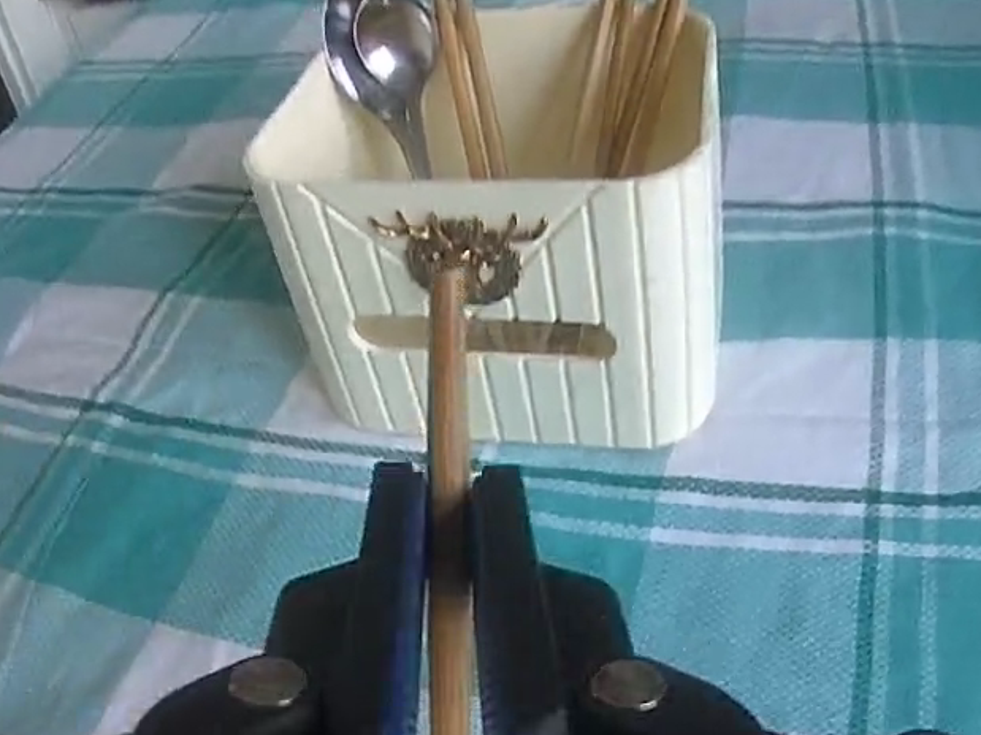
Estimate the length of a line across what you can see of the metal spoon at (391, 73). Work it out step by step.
True size ≈ 4.1 cm
Edges: (332, 73), (430, 73)
Size in pixels = 430 − 332 = 98 px
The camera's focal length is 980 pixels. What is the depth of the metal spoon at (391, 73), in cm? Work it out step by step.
Depth = focal length × true size / size in pixels = 980 × 4.1 / 98 = 41.0 cm
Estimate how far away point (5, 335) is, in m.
0.493
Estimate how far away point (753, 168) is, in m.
0.484
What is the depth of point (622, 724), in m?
0.072
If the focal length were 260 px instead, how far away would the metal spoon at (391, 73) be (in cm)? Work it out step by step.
Depth = focal length × true size / size in pixels = 260 × 4.1 / 98 = 10.9 cm
